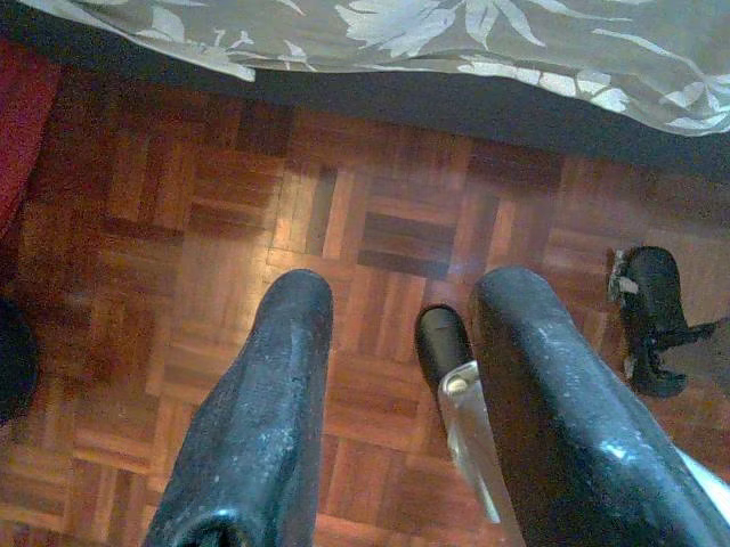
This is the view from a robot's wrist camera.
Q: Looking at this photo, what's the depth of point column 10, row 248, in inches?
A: 28.2 in.
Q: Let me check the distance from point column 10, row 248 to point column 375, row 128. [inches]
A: 23.7 in.
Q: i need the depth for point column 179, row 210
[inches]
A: 27.0 in.
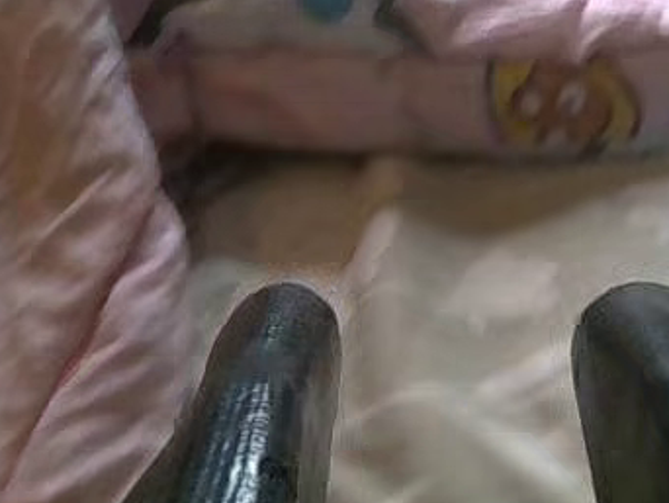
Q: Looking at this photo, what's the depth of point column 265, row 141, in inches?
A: 15.5 in.
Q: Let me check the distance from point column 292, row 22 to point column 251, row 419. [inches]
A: 12.5 in.
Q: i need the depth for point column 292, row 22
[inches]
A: 14.3 in.
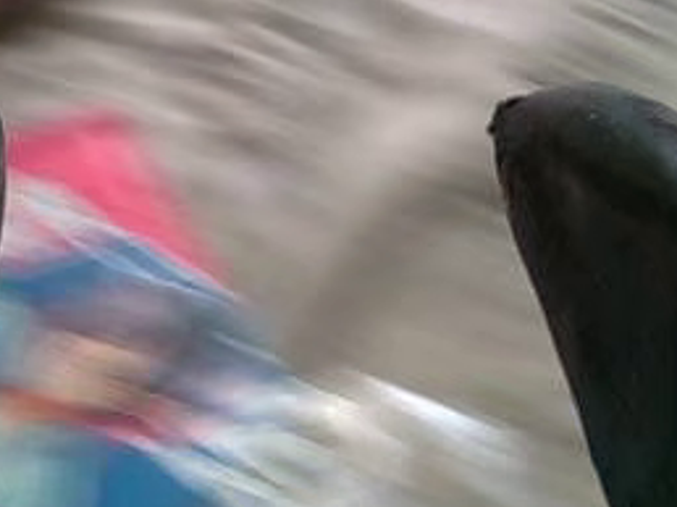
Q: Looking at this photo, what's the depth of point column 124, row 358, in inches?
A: 11.0 in.
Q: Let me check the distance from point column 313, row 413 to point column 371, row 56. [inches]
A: 6.2 in.
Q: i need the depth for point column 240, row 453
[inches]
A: 10.3 in.
